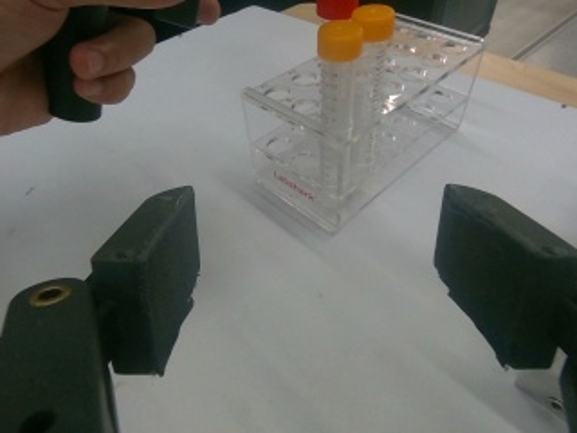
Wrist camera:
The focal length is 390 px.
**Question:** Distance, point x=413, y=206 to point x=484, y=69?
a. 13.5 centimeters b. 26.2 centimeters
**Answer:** b.

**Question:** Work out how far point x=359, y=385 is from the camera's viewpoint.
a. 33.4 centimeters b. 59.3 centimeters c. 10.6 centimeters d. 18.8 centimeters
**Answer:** d.

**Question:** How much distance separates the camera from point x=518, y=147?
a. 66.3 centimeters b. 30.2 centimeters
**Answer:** b.

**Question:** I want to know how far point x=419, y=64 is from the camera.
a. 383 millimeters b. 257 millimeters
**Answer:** b.

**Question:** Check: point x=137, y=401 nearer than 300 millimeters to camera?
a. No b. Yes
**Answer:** b.

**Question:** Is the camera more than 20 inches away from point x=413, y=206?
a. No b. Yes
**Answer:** a.

